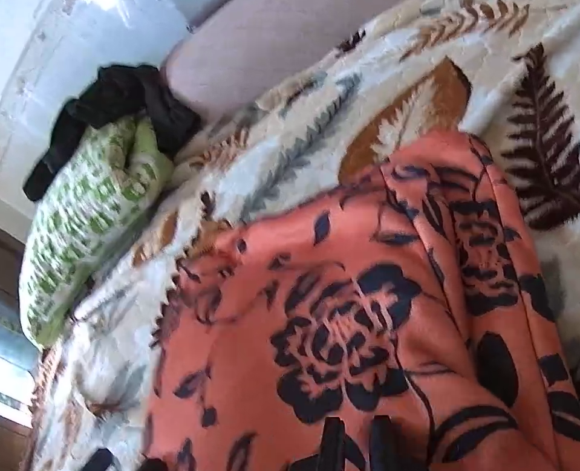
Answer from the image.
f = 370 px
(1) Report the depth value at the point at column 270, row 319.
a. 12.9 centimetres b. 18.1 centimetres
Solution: b
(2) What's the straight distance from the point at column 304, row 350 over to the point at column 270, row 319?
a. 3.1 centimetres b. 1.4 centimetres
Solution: a
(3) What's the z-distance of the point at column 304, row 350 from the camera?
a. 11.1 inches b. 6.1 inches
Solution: b
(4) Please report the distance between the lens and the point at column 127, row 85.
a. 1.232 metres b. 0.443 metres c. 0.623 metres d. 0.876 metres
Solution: c
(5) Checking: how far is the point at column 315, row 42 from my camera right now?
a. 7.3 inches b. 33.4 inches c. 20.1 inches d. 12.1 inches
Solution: c
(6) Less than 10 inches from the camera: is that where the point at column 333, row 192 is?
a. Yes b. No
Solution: a
